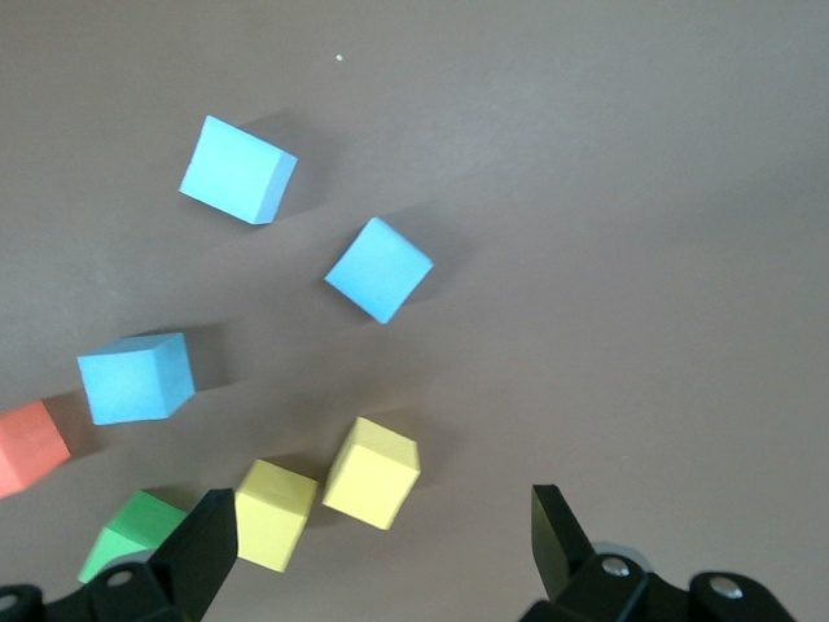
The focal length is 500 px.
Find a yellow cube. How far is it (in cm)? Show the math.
Location: (376, 469)
Edge pixels: (355, 517), (393, 432)
Apparent size = √((393 − 355)² + (517 − 432)²) = 93 px
Actual size ≈ 8.1 cm
Distance = focal length × actual size / apparent size = 500 × 8.1 / 93 = 43.5 cm
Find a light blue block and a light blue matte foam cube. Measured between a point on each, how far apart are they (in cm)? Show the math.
Light blue block: at (381, 268), depth ≈ 39.1 cm
Light blue matte foam cube: at (237, 174), depth ≈ 37.3 cm
Gap in the image plane ≈ 12.7 cm
Depth gap = 39.1 − 37.3 = 1.8 cm
Straight-line distance = √(gap in the image plane² + depth gap²) = √(12.7² + 1.8²) = 12.8 cm
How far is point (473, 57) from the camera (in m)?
0.416
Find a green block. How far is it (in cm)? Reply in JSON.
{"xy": [145, 521], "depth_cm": 46.0}
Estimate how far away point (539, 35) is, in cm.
41.4
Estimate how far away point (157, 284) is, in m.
0.448
